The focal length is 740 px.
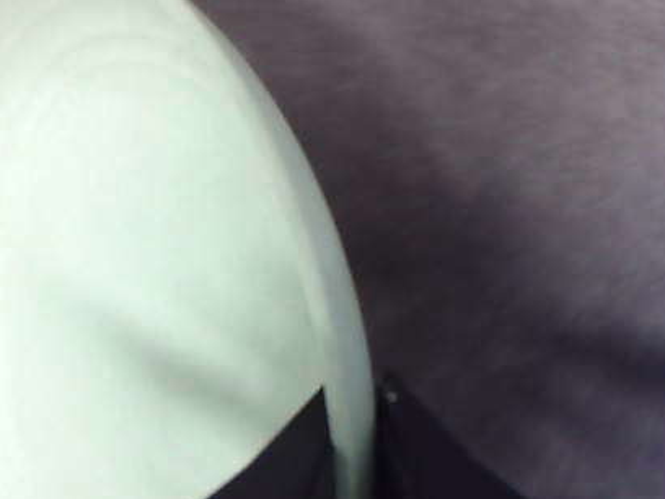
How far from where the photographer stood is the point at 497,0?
181mm

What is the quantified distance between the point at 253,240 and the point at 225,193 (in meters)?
0.013

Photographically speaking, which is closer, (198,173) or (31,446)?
(198,173)

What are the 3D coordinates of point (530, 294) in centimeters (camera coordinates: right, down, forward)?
(4.6, 1.0, 17.1)

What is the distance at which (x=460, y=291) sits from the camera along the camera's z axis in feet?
0.593

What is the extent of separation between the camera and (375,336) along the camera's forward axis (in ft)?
0.635

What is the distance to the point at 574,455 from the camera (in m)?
0.163

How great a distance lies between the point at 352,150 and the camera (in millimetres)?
201

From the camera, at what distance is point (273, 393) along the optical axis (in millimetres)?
161

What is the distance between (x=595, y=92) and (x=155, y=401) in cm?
13.0

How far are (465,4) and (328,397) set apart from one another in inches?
4.80

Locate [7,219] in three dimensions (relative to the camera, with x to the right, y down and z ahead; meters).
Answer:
(-0.094, -0.009, 0.220)

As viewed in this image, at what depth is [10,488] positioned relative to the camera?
0.214 m

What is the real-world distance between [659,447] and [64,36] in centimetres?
16.5

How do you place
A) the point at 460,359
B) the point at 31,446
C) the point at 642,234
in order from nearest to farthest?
the point at 642,234 < the point at 460,359 < the point at 31,446

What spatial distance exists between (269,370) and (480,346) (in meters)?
0.051

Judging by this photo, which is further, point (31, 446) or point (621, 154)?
point (31, 446)

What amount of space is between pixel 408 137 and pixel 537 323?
0.190 ft

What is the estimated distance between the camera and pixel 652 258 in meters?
0.157

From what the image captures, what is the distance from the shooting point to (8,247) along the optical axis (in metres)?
0.222

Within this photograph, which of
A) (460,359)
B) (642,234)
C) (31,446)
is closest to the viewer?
(642,234)

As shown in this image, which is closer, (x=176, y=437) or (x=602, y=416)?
(x=602, y=416)

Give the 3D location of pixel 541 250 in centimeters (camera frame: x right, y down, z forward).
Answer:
(4.9, 0.0, 17.0)
